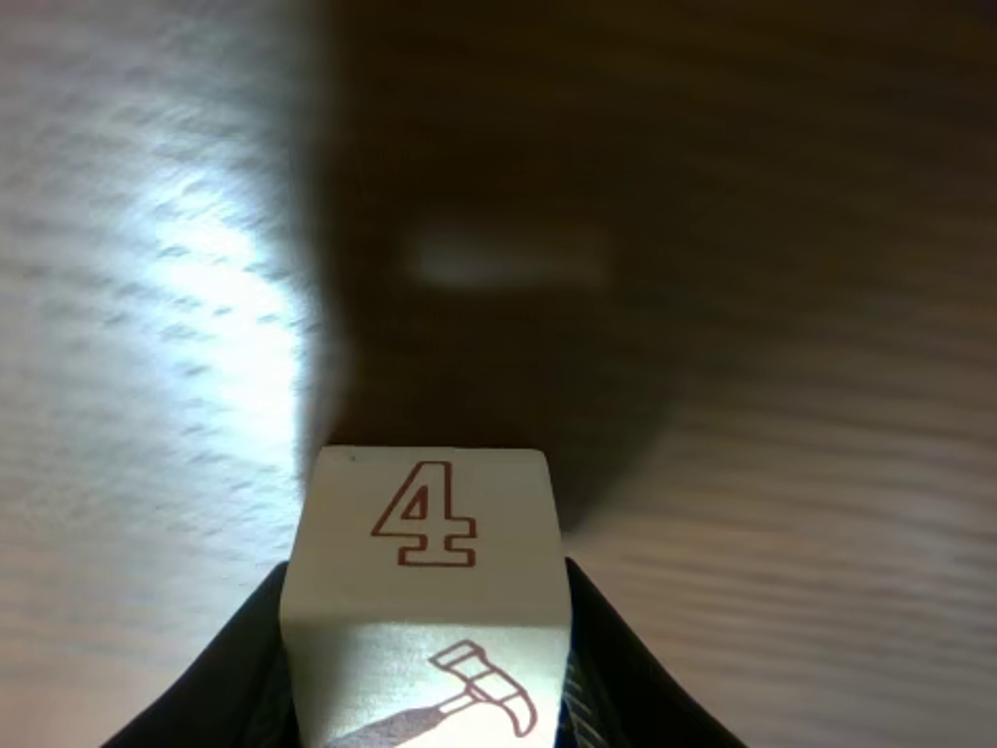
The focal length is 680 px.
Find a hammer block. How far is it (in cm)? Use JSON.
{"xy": [424, 605], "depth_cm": 7.4}
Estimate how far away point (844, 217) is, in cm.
7.5
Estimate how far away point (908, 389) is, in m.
0.087
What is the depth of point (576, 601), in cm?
7.9
